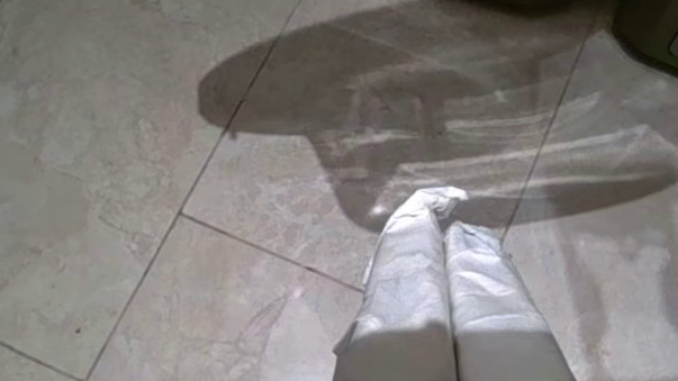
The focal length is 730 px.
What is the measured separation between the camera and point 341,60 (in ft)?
2.88

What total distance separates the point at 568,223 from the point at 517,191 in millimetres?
64

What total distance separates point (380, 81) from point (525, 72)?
0.553ft

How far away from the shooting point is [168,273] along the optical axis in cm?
78.0

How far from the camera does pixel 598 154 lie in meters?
0.81

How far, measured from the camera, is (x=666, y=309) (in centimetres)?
73.4

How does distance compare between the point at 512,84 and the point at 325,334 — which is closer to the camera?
the point at 325,334

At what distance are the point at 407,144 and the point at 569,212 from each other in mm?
193

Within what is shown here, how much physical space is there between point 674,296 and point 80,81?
706 millimetres

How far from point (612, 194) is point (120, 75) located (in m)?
0.58

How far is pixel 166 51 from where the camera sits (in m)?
0.89

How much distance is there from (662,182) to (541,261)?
6.61 inches

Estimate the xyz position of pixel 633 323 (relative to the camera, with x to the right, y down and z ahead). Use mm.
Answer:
(305, 136, 730)

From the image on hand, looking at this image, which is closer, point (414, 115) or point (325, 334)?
point (325, 334)

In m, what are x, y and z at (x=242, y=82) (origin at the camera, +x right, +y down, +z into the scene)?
(-0.111, -0.123, 0.870)

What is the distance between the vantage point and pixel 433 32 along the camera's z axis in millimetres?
886

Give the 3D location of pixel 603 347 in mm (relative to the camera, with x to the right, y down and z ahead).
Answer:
(271, 160, 722)

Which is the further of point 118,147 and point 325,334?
point 118,147

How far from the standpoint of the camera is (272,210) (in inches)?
31.63

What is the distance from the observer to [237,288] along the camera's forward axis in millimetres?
770

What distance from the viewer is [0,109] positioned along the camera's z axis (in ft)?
2.86
